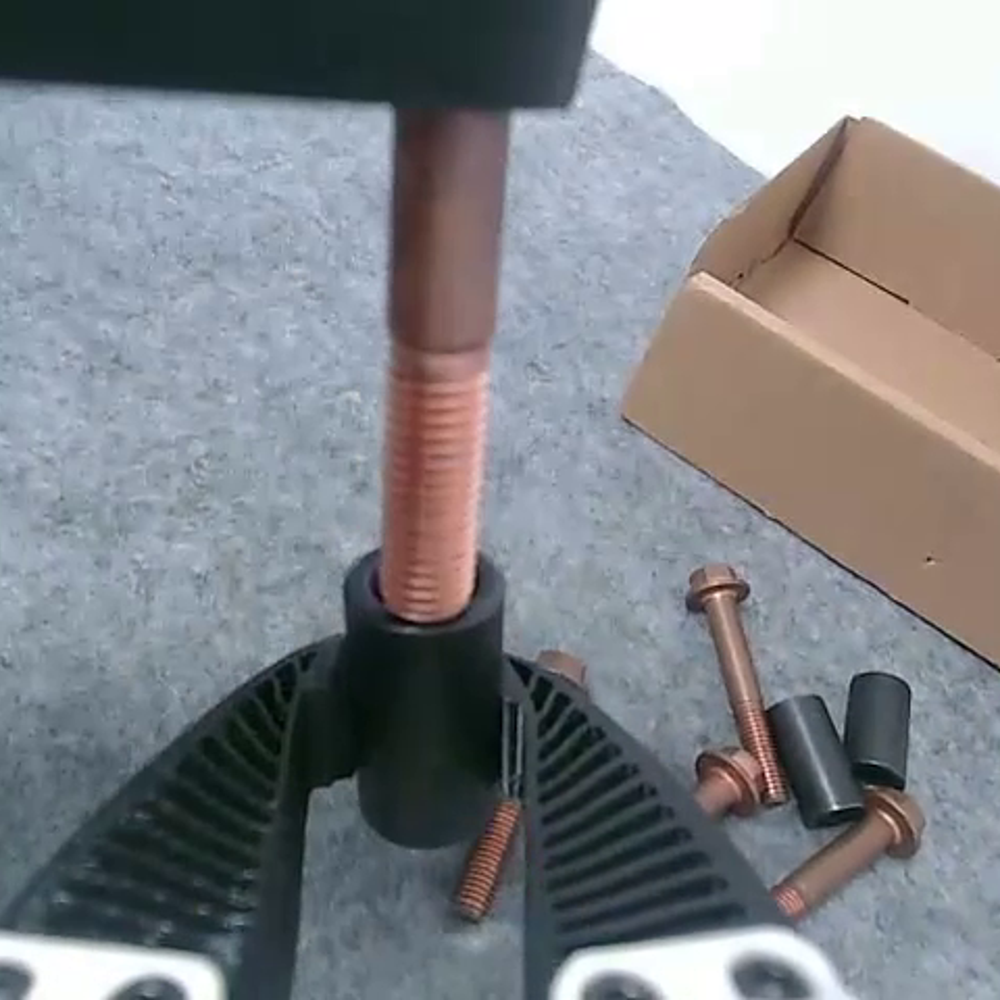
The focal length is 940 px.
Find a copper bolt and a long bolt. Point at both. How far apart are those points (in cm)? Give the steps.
Copper bolt: at (717, 588), depth: about 29.8 cm
Long bolt: at (726, 790), depth: about 25.9 cm
Difference in the image plane: about 5.2 cm
Depth difference = 29.8 - 25.9 = 3.9 cm
Straight-line distance = sqrt(difference in the image plane^2 + depth difference^2) = sqrt(5.2^2 + 3.9^2) = 6.5 cm
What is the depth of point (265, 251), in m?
0.361
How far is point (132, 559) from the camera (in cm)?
26.7
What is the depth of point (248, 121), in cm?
41.1
